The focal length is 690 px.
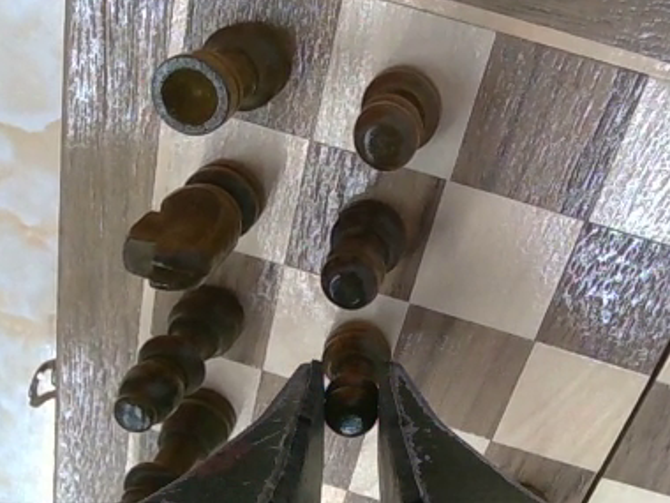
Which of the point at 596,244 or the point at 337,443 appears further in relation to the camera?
the point at 337,443

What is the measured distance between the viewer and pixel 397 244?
146 millimetres

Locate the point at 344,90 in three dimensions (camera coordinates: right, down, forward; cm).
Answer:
(0.2, -3.2, 14.1)

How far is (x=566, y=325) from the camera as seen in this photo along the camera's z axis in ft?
0.497

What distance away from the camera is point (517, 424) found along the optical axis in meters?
0.165

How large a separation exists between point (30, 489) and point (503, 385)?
7.11 inches

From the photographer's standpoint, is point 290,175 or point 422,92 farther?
point 290,175

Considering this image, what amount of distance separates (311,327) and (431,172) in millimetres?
48

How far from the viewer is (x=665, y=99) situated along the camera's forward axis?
129mm

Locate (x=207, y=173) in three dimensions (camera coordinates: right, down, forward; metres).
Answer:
(-0.027, -0.016, 0.147)

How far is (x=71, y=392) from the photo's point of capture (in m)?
0.192

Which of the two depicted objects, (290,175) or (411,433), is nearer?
(411,433)

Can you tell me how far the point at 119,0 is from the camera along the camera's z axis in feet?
0.472

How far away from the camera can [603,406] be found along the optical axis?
0.518ft

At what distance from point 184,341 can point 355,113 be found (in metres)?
0.059

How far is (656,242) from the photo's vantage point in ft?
0.459

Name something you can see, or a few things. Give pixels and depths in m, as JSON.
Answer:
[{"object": "dark pawn", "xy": [355, 350], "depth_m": 0.157}]

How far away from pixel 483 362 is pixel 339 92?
7.0 centimetres
